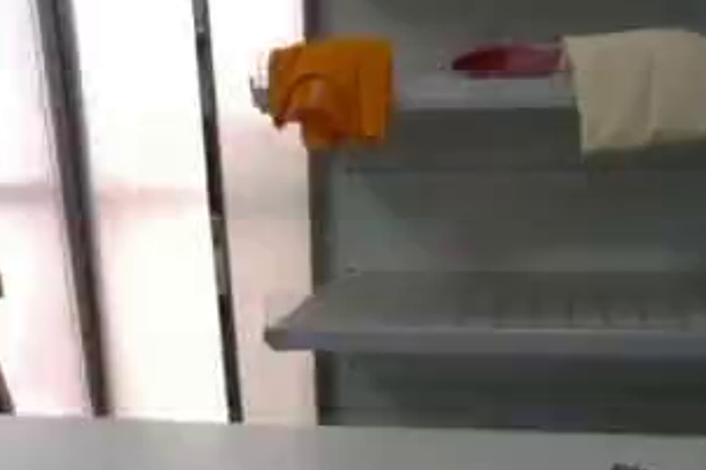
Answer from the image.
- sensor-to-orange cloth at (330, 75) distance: 110.0 centimeters.
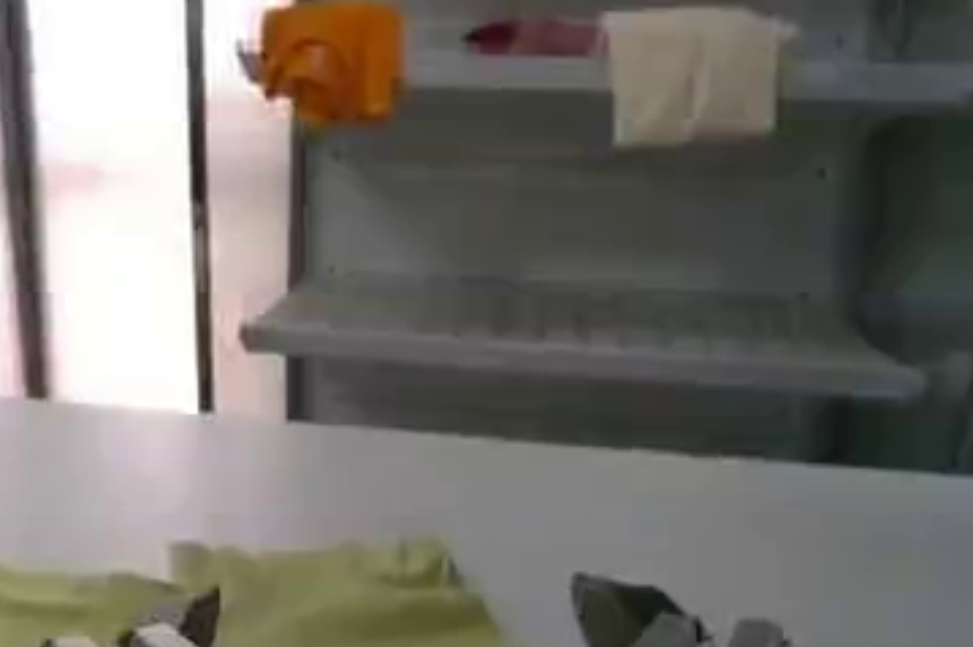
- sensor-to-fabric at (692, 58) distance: 106.4 centimeters.
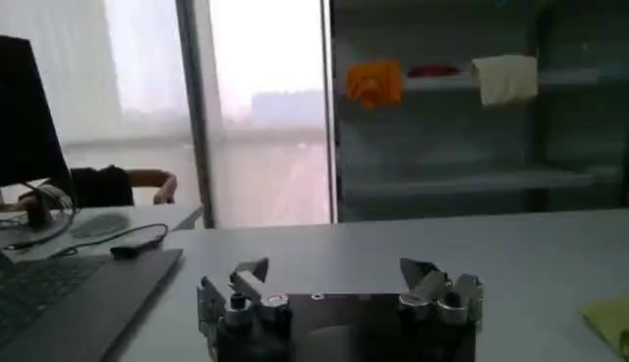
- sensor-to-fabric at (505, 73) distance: 107.4 centimeters.
